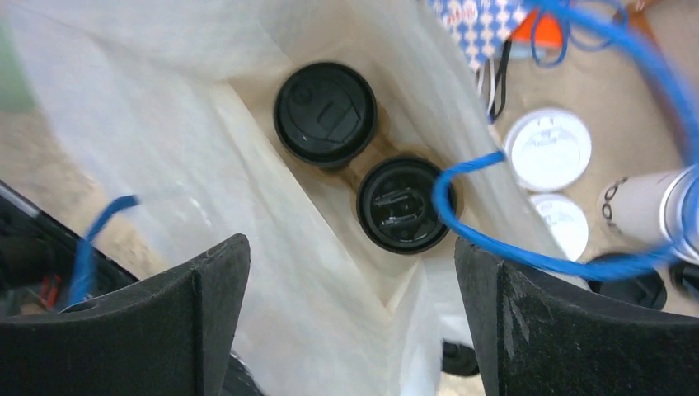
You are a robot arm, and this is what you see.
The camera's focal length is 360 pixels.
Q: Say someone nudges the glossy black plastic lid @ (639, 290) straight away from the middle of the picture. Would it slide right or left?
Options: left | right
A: right
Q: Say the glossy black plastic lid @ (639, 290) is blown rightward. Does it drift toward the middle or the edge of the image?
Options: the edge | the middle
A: the edge
